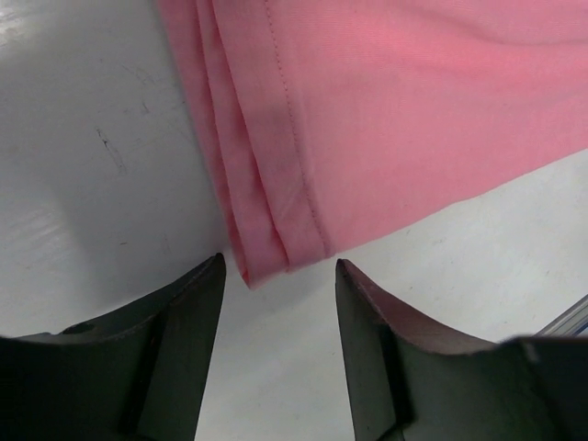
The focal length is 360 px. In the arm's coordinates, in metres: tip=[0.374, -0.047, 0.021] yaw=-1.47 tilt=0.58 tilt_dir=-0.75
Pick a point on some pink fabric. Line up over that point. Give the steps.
Pink fabric: at (352, 117)
Going straight down, the gripper lands at: (277, 264)
Error right in the image ≈ 0.039 m
Error up in the image ≈ 0.054 m
Image right, in the arm's axes = (cos(yaw), sin(yaw)) = (cos(-1.47), sin(-1.47)) = (0.101, -0.995)
Image up, in the arm's axes = (-sin(yaw), cos(yaw)) = (0.995, 0.101)
Move = error right × image right + error up × image up = 0.039 × (0.101, -0.995) + 0.054 × (0.995, 0.101) = (0.058, -0.033) m
New position = tip + move = (0.374, -0.047) + (0.058, -0.033) = (0.432, -0.080) m
Distance to move = √(0.058² + (-0.033)²) = 0.067 m
Lined up already (within 0.02 m)? 0.067 ≥ 0.02, so no
